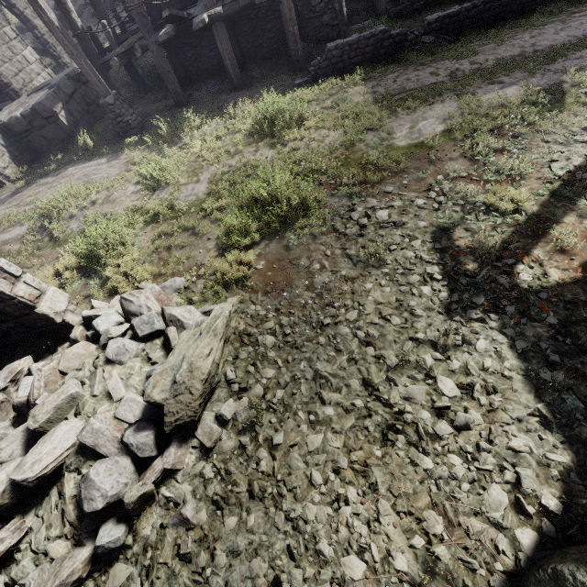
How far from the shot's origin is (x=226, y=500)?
3607 mm

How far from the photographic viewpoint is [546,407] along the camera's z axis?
334 cm

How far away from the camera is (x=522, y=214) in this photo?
4.83 m

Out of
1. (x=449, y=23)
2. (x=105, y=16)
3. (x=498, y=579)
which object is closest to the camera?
(x=498, y=579)

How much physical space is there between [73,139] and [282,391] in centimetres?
1217

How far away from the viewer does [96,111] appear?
1275 centimetres

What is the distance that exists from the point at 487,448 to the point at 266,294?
144 inches

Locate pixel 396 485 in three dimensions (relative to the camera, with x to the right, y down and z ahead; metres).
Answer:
(1.15, 2.14, 3.27)

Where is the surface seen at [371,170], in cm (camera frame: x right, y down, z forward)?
(172, -270, 643)

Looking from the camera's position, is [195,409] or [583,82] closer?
[195,409]

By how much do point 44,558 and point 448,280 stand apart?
6.47 m

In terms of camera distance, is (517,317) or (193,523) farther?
(517,317)

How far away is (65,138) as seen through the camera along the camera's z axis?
11.5 meters

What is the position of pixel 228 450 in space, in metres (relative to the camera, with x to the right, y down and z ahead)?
(-0.86, 2.09, 3.90)

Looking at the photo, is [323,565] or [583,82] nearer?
[323,565]

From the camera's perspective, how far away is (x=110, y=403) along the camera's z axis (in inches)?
162

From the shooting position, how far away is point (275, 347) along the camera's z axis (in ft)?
14.9

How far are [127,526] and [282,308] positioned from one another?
11.4 ft

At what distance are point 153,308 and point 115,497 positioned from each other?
2681 mm

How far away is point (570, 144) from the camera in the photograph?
5430 mm

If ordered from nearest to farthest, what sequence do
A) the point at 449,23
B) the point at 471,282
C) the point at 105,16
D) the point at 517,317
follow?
the point at 517,317
the point at 471,282
the point at 449,23
the point at 105,16

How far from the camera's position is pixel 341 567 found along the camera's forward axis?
302cm

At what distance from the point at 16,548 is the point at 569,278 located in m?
8.03
